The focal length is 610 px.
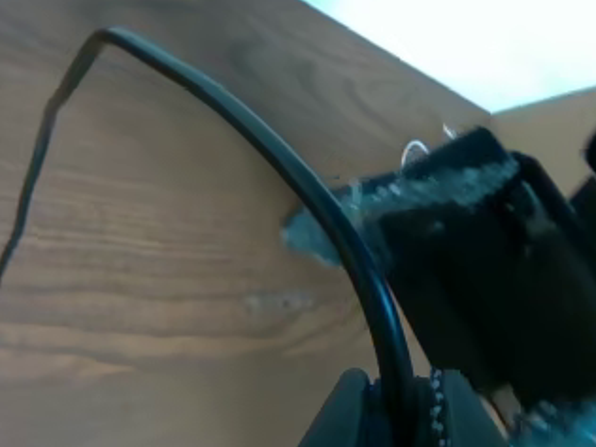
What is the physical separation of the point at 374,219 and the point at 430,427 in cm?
11.1

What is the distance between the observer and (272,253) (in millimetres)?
553

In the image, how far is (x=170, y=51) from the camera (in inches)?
19.54

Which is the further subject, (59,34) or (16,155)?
(59,34)

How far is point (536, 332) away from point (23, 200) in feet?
1.056

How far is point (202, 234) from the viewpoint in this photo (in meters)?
0.498

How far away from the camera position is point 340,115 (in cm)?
65.5

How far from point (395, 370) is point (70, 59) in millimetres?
404

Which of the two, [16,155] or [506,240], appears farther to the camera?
[16,155]

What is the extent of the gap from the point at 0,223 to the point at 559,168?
2.481 feet

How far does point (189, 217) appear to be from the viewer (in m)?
0.491

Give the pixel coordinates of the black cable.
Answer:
(231, 112)

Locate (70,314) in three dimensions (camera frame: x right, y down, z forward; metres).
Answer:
(-0.138, 0.056, 0.414)

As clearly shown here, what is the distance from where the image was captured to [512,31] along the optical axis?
711 mm

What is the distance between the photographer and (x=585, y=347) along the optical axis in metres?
0.178

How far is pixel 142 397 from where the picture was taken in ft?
1.455

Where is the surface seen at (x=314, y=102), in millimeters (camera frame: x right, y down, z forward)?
(18, -123, 624)

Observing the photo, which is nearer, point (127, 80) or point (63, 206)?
point (63, 206)
